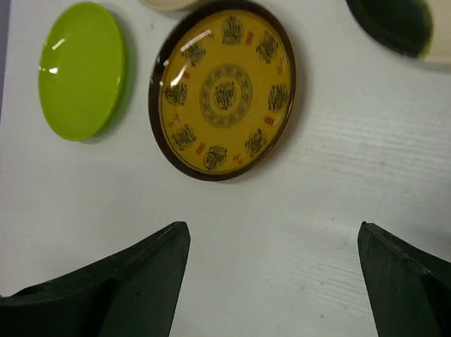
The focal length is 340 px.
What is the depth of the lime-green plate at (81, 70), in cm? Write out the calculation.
Actual span ≈ 15.0 cm
Edge pixels: (82, 2), (82, 140)
Span in the image = 140 - 2 = 138 px
Depth = focal length * actual span / span in the image = 340 * 15.0 / 138 = 37.0 cm
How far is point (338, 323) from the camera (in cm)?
24.5
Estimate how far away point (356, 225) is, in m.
0.24
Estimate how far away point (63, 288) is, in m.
0.08
